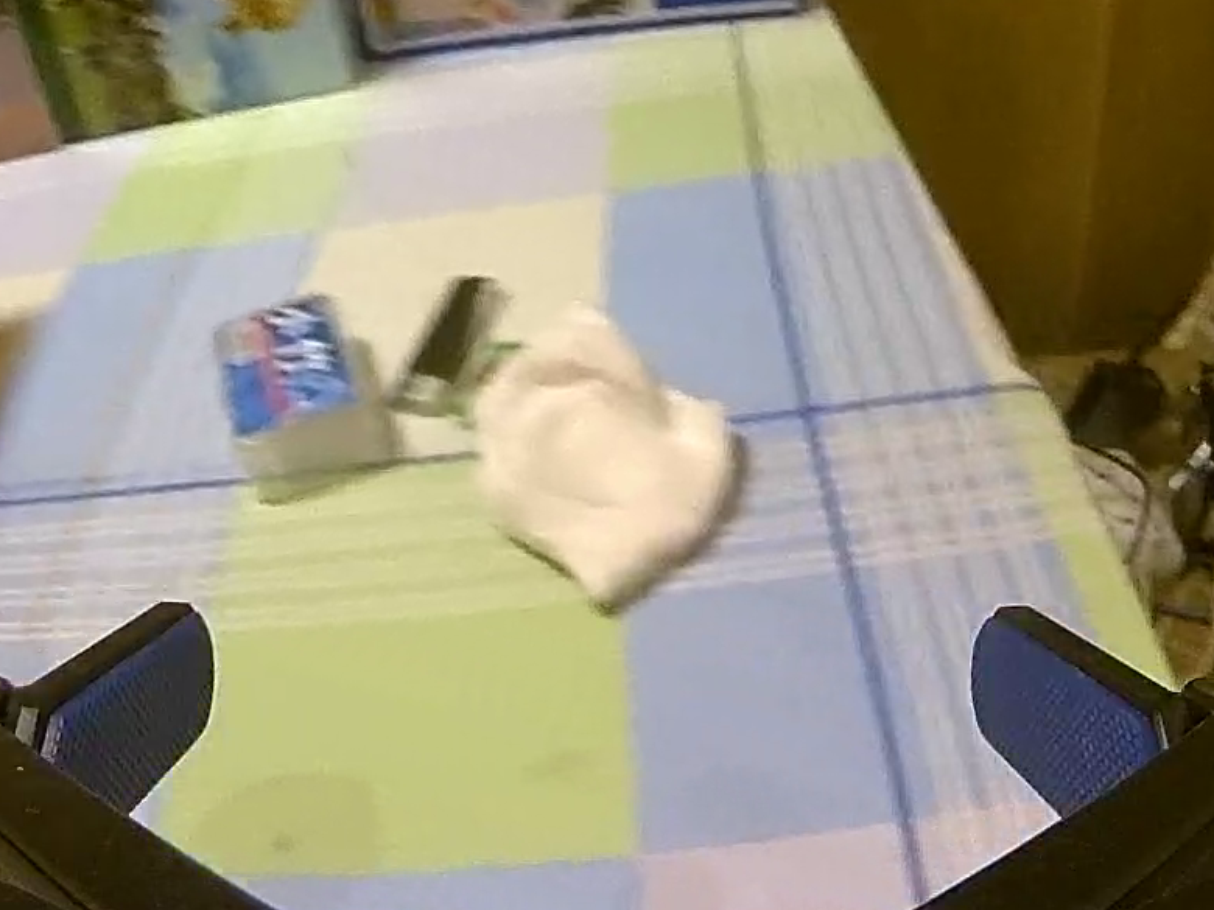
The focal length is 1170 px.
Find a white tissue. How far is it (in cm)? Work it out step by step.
Position in the image: (609, 470)
Endpoints: (494, 376), (703, 540)
Span in pixels = sqrt((703 - 494)^2 + (540 - 376)^2) = 266 px
Real span: about 9.3 cm
Depth = focal length * real span / span in pixels = 1170 * 9.3 / 266 = 40.9 cm
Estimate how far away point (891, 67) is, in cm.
85.2
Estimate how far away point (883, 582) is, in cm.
37.2
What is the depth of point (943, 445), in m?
0.416
